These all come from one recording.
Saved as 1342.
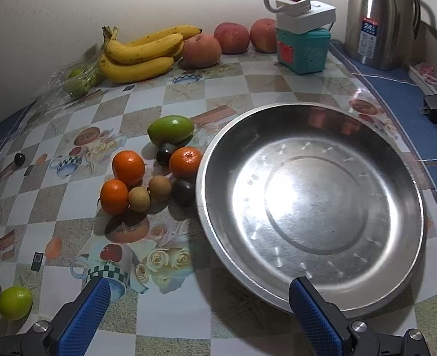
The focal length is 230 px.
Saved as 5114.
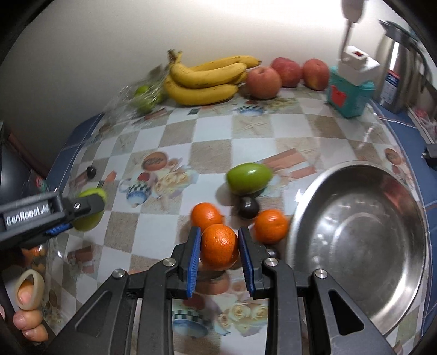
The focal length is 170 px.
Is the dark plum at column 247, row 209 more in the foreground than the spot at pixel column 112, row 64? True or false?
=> True.
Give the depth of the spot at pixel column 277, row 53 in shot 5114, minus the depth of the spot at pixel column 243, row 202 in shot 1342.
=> 7.7 cm.
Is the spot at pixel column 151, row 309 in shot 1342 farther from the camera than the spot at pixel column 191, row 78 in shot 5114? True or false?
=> False.
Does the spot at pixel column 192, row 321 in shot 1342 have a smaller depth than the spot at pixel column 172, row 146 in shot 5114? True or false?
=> True.
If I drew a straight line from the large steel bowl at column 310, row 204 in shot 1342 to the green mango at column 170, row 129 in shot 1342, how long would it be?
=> 17.4 cm.
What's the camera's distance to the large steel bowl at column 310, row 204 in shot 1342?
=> 21.5 cm.
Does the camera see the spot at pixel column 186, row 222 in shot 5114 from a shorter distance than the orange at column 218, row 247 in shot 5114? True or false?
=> False.
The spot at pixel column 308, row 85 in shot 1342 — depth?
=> 34.0 cm.
